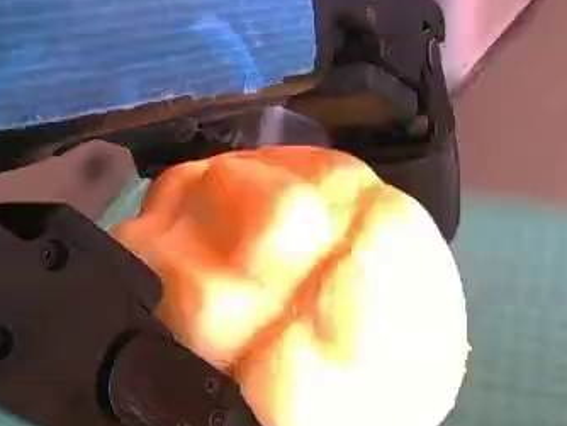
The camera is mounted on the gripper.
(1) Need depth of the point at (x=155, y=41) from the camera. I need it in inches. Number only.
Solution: 3
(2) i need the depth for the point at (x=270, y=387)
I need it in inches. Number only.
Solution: 4
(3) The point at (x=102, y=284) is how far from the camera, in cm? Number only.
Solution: 9
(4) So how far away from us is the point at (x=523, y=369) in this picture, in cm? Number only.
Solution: 27
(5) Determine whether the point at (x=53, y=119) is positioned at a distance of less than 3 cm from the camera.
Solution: No
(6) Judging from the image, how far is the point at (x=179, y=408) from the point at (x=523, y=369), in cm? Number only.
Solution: 21
